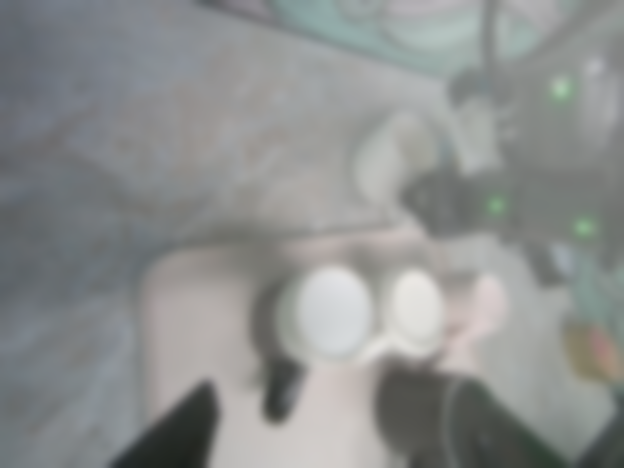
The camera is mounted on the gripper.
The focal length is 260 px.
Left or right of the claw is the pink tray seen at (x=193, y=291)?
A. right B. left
B
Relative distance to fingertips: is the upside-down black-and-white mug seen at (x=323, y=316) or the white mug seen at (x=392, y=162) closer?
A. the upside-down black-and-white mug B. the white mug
A
